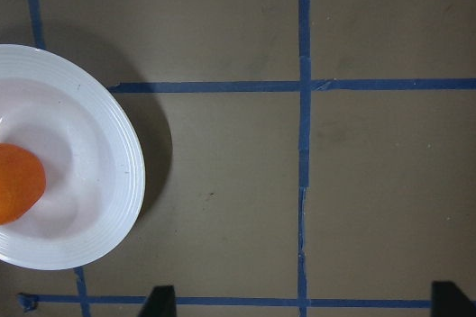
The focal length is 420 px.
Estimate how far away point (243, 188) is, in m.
0.42
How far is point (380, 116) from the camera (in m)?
0.39
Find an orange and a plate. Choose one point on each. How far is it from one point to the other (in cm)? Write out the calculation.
Orange: at (12, 174), depth ≈ 37.5 cm
Plate: at (42, 105), depth ≈ 39.3 cm
Offset in the image plane ≈ 6.6 cm
Depth offset = 39.3 − 37.5 = 1.8 cm
Distance = √(offset in the image plane² + depth offset²) = √(6.6² + 1.8²) = 6.8 cm
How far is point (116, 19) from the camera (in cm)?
37.7
